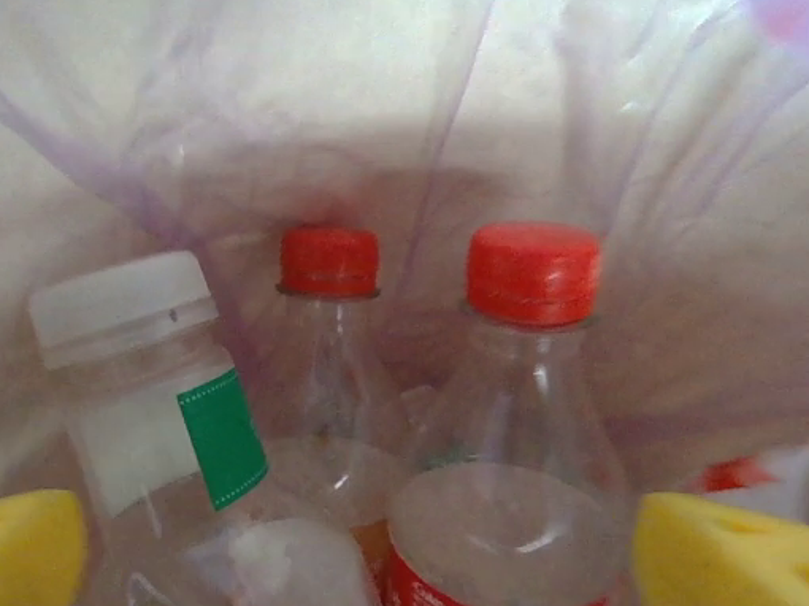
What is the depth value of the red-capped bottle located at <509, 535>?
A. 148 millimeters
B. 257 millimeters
A
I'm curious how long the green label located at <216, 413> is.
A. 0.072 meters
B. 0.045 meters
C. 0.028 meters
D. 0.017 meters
C
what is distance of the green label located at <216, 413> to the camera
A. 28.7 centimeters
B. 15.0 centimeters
B
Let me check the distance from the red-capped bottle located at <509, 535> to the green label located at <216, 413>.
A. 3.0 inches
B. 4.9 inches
A
